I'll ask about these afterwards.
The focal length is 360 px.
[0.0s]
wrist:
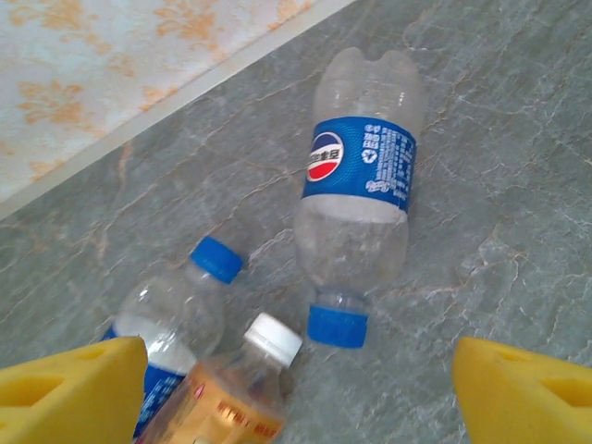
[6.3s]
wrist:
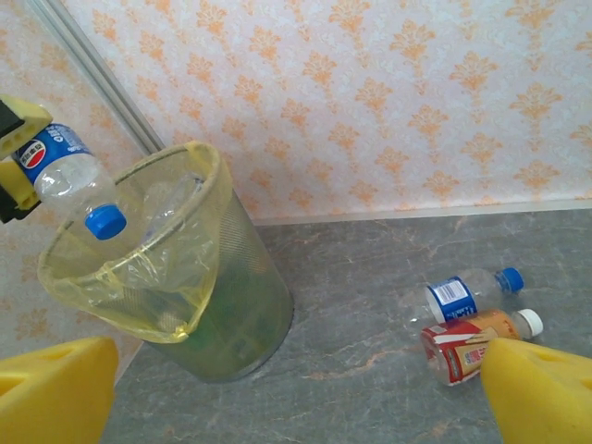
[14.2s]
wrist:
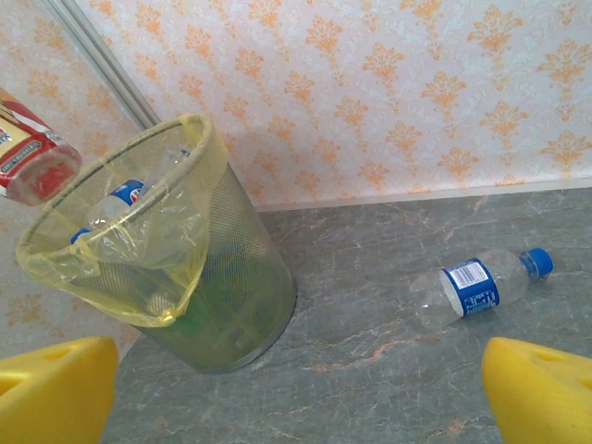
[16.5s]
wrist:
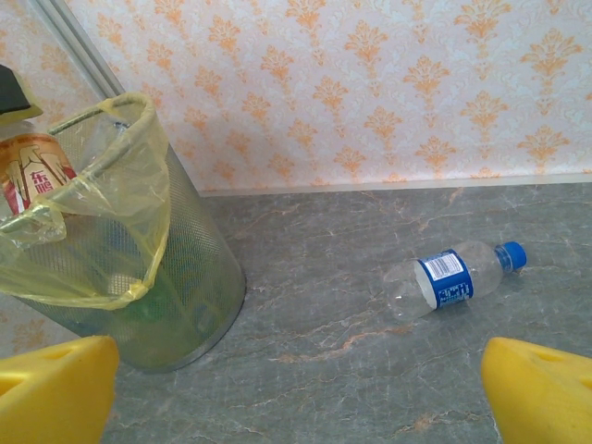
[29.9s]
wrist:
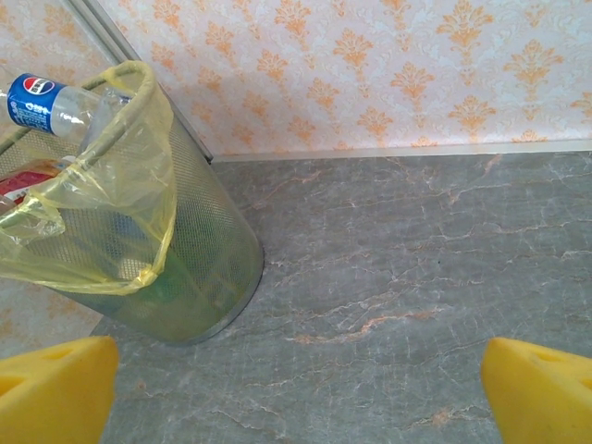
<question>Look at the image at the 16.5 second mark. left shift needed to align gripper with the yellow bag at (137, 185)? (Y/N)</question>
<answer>Y</answer>
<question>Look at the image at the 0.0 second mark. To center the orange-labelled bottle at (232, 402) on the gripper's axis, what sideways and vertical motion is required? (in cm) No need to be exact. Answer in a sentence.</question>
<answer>3 centimeters to the left and 8 centimeters down should do it.</answer>
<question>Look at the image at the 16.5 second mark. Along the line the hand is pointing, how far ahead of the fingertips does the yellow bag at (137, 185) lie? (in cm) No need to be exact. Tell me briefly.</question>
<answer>Something like 24 centimeters.</answer>
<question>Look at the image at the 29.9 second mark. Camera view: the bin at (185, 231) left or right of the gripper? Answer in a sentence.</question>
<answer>It's left for the bin at (185, 231).</answer>
